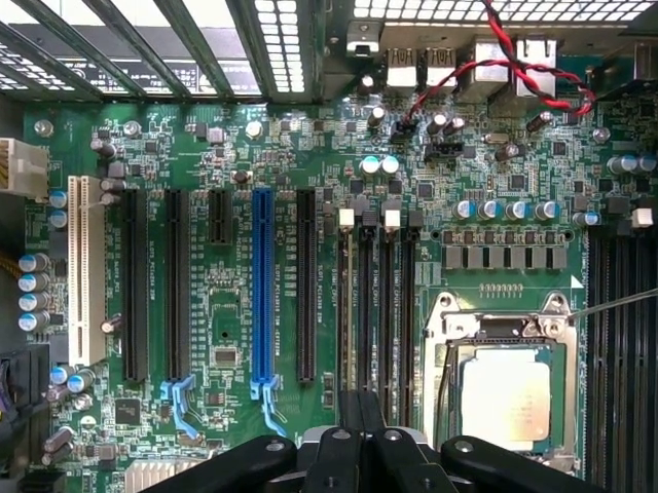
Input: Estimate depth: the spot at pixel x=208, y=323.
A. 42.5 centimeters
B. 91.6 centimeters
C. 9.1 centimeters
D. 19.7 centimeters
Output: D.
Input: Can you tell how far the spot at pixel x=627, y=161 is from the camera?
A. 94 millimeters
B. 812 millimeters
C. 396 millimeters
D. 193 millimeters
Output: D.
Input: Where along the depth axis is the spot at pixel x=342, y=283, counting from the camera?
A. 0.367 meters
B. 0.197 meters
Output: B.
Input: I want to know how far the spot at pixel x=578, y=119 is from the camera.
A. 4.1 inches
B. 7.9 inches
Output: B.
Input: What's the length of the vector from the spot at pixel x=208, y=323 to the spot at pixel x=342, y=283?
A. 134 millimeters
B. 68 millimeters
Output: B.
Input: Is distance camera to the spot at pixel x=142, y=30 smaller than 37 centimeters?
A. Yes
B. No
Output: A.
